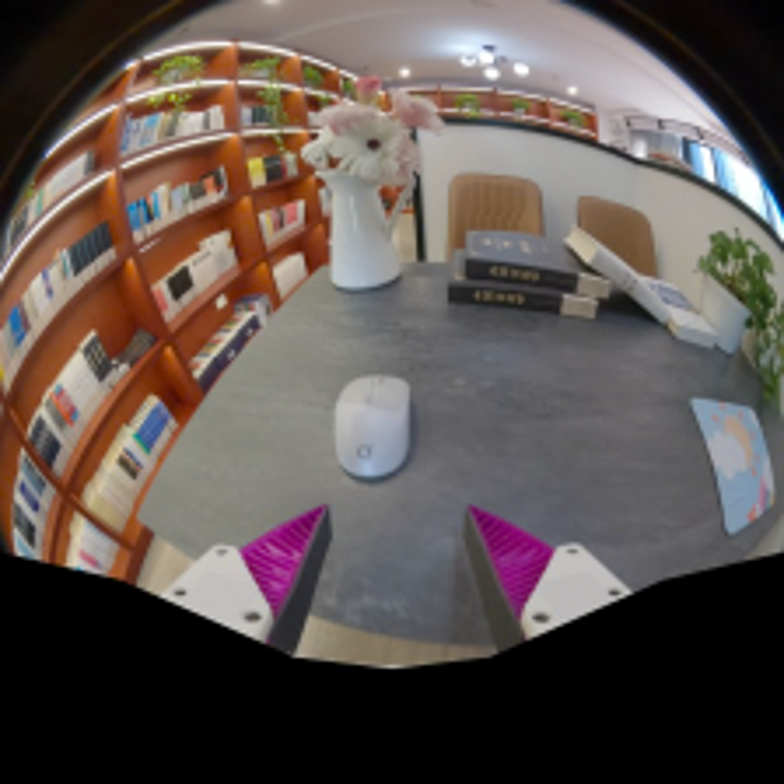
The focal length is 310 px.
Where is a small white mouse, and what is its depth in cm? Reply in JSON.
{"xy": [372, 411], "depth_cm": 24.9}
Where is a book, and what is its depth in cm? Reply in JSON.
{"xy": [509, 257], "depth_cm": 40.3}
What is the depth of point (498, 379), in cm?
31.3
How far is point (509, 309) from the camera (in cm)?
41.5
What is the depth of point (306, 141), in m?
1.644
